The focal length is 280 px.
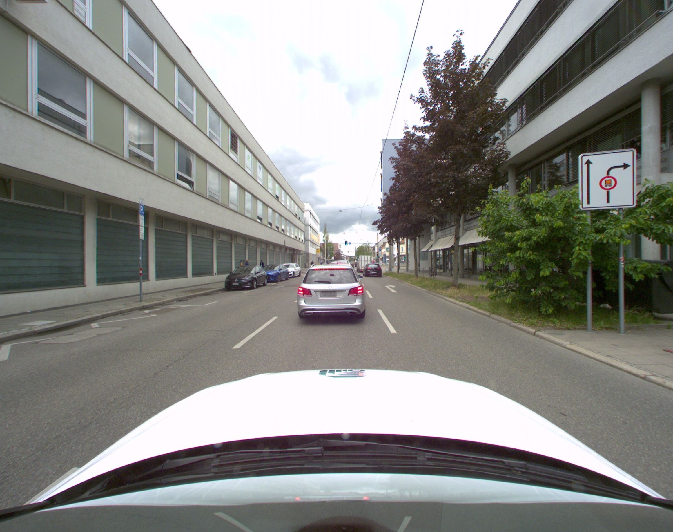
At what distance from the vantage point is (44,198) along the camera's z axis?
10.8 meters

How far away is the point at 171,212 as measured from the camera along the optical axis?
14.4 meters

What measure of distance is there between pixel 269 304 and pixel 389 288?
8.29 m

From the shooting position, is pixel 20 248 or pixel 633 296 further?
pixel 20 248

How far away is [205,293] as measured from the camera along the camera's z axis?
14794 millimetres

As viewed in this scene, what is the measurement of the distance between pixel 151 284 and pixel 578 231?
16.8 m

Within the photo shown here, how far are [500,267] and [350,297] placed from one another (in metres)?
4.46

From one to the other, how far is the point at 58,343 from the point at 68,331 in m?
1.46

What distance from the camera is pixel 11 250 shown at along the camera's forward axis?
27.4 ft

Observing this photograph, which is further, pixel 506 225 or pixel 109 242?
pixel 109 242

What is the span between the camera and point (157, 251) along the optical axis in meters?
14.9

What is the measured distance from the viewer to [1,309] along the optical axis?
26.6 feet

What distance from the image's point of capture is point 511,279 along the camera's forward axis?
7417mm

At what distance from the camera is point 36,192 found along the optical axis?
9736 millimetres

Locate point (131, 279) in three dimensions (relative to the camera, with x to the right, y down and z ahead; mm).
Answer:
(-9486, 597, 13068)

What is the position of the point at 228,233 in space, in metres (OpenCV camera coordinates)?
(-9.00, -2.69, 23.47)

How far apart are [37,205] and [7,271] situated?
389 centimetres

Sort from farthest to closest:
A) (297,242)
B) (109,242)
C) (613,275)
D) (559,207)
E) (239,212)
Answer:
(297,242), (239,212), (109,242), (613,275), (559,207)

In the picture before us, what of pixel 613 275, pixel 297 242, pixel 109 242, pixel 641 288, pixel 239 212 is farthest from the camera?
pixel 297 242

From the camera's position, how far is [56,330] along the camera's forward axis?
720cm

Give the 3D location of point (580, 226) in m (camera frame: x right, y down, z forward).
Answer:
(4.96, -0.78, 5.67)

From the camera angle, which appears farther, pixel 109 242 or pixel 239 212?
pixel 239 212

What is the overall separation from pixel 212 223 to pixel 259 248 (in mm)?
12932
